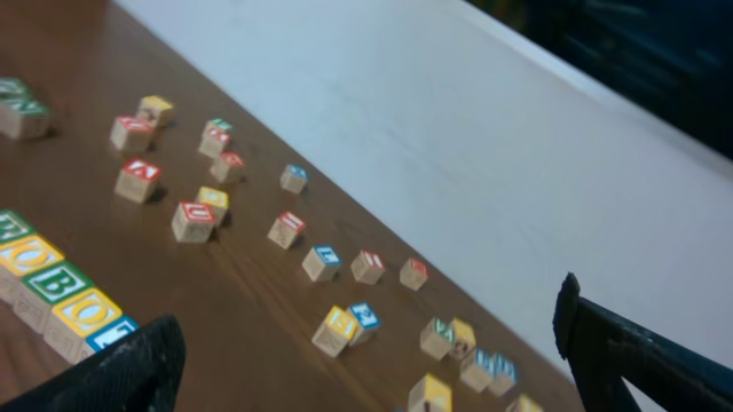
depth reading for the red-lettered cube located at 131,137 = 0.43m.
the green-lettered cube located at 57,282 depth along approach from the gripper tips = 0.13m.
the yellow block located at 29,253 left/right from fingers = 0.23m left.
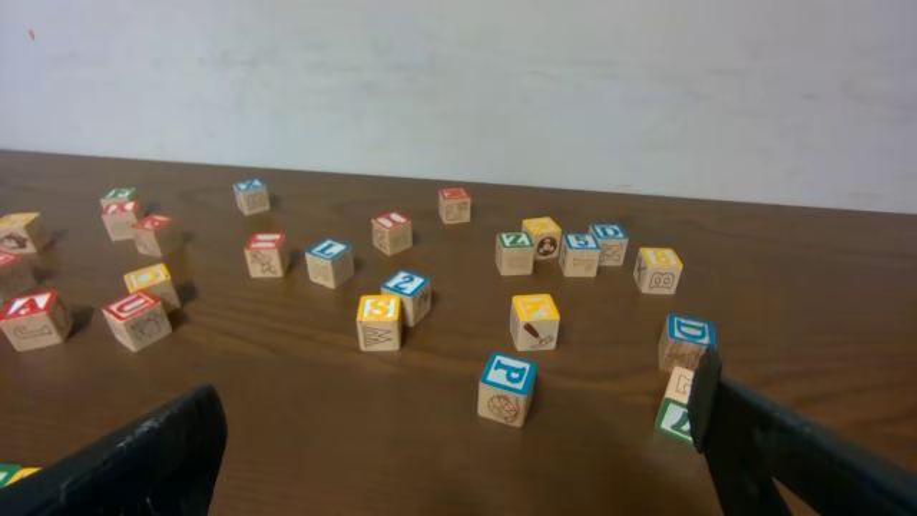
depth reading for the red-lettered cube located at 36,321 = 0.33m.
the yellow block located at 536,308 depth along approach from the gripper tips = 0.22m.
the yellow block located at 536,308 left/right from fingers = 0.06m right.
